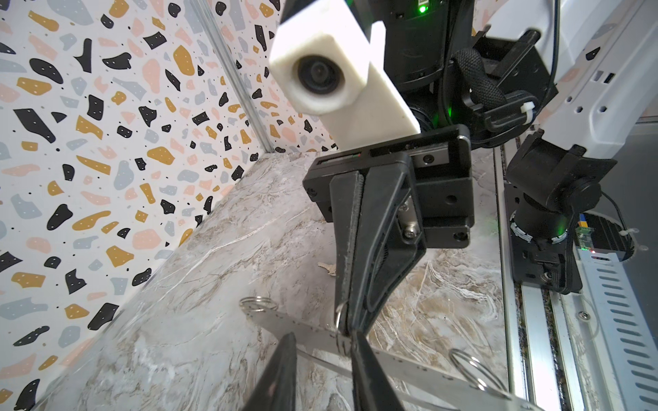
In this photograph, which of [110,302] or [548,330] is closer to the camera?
[548,330]

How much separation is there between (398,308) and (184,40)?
2.620ft

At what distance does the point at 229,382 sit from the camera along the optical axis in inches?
13.76

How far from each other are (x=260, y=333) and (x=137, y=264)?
409mm

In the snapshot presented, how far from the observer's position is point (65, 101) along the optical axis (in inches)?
17.63

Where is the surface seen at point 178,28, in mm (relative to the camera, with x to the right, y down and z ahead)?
(-384, -454, 603)

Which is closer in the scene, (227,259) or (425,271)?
(425,271)

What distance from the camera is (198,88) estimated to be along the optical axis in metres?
0.666

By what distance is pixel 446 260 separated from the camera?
38.6 centimetres

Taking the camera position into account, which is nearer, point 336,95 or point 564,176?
point 336,95

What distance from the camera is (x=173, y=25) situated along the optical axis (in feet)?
1.944

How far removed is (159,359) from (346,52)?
1.742 ft

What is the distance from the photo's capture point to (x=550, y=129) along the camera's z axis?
0.926 feet

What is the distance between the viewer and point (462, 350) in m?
0.297

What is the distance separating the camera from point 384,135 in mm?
143

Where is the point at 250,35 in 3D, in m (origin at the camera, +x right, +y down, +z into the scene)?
(-0.212, -0.475, 0.656)

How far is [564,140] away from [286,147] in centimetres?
77.5

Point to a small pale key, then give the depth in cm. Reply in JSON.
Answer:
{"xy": [328, 267], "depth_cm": 43.9}
